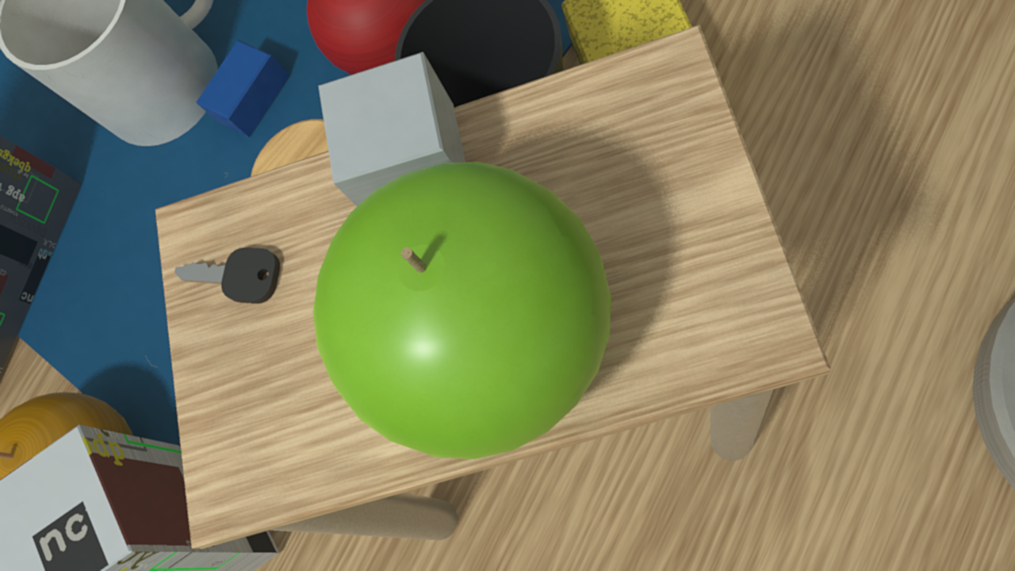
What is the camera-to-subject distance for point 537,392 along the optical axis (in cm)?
20.1

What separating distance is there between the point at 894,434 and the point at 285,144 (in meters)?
0.325

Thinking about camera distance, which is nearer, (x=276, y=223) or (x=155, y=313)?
(x=276, y=223)

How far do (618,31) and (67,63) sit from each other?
30.3 cm

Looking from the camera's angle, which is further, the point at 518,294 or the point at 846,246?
the point at 846,246

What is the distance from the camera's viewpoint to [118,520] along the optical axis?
352mm

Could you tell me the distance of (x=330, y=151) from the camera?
25.4 centimetres

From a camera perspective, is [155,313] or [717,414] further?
[155,313]

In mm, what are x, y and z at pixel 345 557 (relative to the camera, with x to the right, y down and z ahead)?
(-86, 145, 461)

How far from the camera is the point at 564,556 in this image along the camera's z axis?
1.432 feet

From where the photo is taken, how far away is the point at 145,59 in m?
0.505

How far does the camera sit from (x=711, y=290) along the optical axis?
25.2cm

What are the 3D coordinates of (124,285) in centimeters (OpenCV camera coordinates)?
(-23.8, 0.0, 53.9)

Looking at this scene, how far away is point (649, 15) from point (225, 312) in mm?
293

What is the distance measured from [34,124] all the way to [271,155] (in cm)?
28.2

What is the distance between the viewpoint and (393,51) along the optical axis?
0.493 metres

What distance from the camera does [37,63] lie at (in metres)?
0.519
